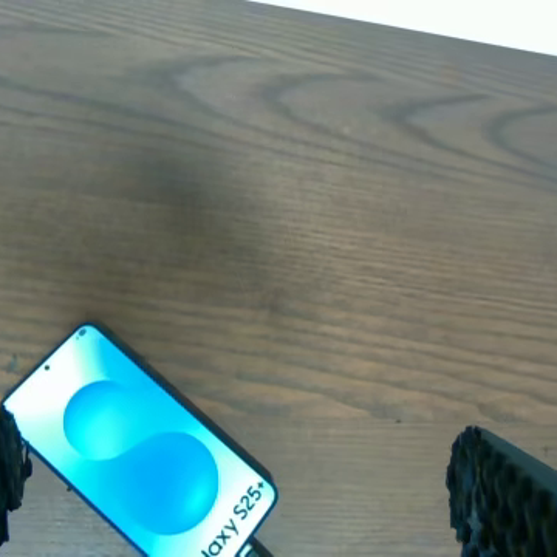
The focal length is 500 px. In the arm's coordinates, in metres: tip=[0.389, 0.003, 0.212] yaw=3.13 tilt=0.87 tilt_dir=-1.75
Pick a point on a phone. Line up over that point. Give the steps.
Phone: at (177, 486)
Spot straight below the gripper: (164, 476)
Gap right in the picture ≈ 0.008 m
Gap up in the picture ≈ -0.006 m
Picture right, in the arm's axes = (cos(yaw), sin(yaw)) = (cos(3.13), sin(3.13)) = (-1.000, 0.012)
Picture up, in the arm's axes = (-sin(yaw), cos(yaw)) = (-0.012, -1.000)
Move = gap right × picture right + gap up × picture up = 0.008 × (-1.000, 0.012) + (-0.006) × (-0.012, -1.000) = (-0.008, 0.006) m
New position = tip + move = (0.389, 0.003) + (-0.008, 0.006) = (0.381, 0.009) m
Distance to move = √((-0.008)² + 0.006²) = 0.010 m
Lined up to begin with (within 0.02 m)? 0.010 < 0.02, so yes
